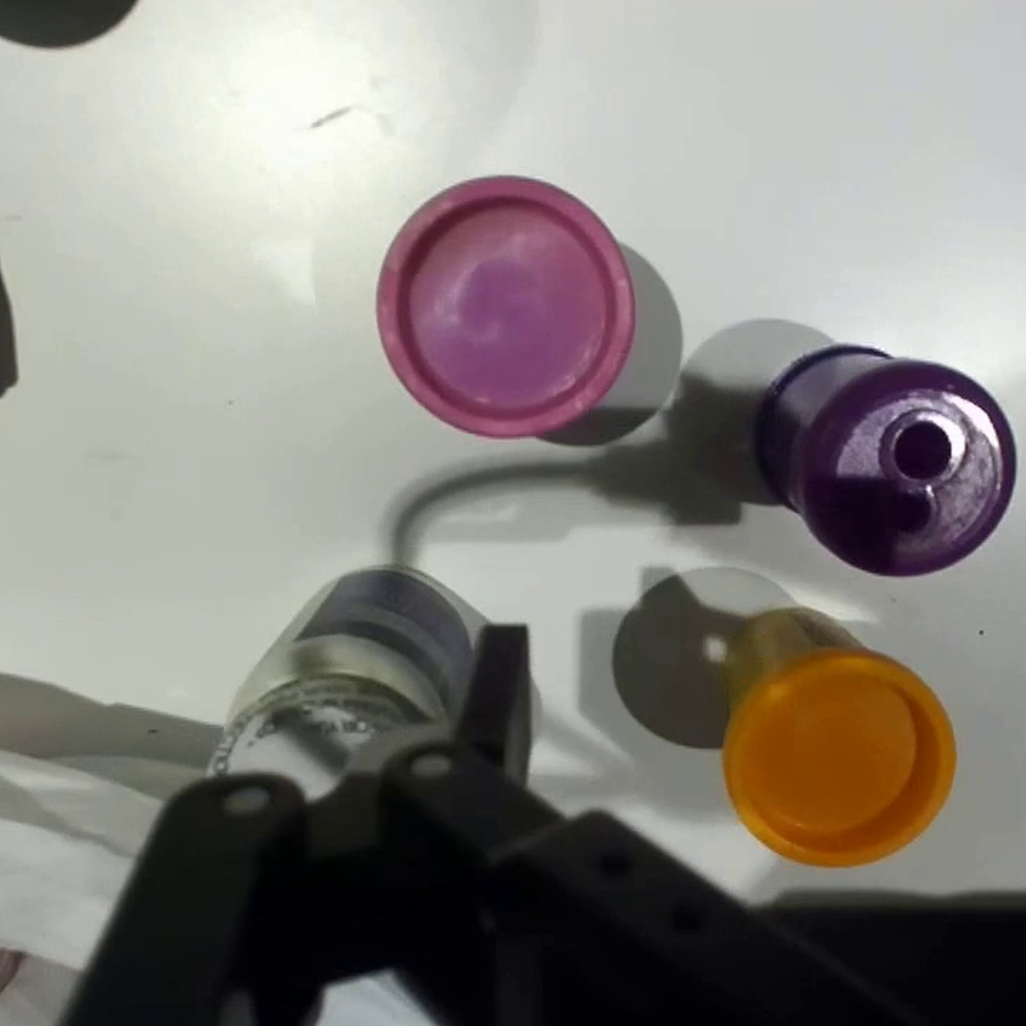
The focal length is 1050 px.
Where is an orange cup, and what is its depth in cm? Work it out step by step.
Pixel: (840, 757)
Endpoints: (765, 847), (879, 654)
Size in pixels = sqrt((879 - 765)^2 + (847 - 654)^2) = 224 px
Real size: about 5.1 cm
Distance = focal length * real size / size in pixels = 1050 * 5.1 / 224 = 23.9 cm
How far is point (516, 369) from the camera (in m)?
0.213
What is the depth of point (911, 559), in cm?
21.9
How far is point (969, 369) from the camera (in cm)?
26.8
